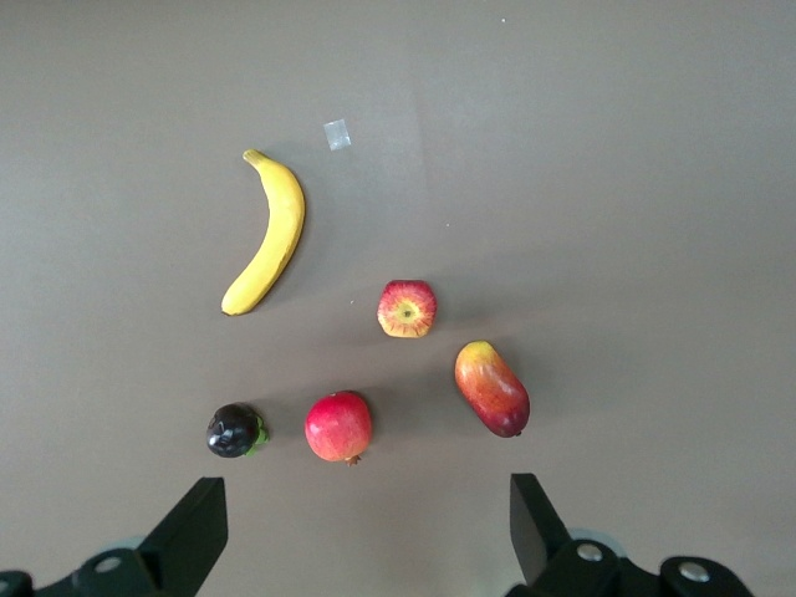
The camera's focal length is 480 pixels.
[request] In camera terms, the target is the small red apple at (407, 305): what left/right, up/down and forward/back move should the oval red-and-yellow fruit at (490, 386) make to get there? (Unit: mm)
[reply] left 94 / up 91 / back 25
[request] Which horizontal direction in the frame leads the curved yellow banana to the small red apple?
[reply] right
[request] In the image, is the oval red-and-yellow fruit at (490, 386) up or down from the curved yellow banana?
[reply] down
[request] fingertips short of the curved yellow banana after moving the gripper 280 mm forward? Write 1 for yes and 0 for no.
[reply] 1
